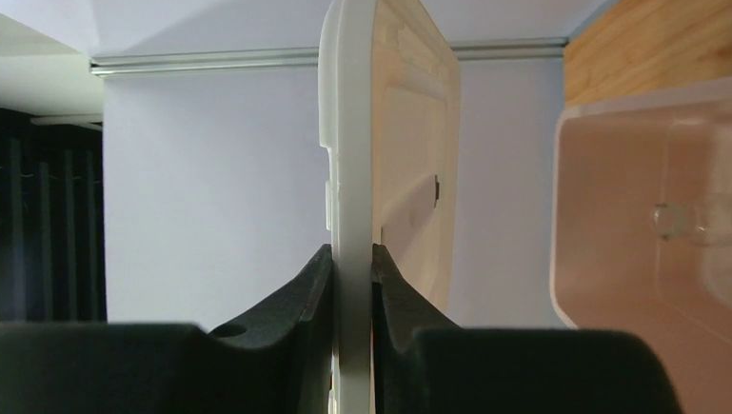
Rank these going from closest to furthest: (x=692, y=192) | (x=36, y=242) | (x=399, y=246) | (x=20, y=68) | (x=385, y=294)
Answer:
(x=385, y=294)
(x=399, y=246)
(x=692, y=192)
(x=20, y=68)
(x=36, y=242)

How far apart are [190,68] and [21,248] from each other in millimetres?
1670

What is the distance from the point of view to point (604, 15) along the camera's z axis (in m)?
0.58

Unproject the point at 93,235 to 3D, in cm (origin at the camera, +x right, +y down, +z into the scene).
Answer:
(-148.1, 15.5, 223.1)

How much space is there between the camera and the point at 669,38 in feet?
1.48

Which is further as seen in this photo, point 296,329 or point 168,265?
point 168,265

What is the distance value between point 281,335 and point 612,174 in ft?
1.47

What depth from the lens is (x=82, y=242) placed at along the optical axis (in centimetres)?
216.7

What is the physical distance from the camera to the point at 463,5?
61.4 cm

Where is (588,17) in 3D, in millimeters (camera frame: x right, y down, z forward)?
(365, -310, 653)

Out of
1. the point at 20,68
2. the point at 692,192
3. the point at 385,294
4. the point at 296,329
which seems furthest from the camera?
the point at 20,68

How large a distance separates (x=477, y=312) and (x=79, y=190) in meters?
2.23

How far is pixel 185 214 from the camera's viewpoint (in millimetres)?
850

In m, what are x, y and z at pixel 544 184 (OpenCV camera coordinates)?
(0.349, -0.045, 0.793)

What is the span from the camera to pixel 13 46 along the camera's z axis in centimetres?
114.0

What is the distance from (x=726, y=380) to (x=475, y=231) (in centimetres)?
51.3

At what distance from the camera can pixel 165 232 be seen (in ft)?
2.80

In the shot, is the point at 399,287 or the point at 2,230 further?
the point at 2,230

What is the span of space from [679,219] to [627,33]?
274mm

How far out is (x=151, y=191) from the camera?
855mm

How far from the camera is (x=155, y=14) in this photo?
65.4 cm

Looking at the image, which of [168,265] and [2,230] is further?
[2,230]

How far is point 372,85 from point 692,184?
436 mm
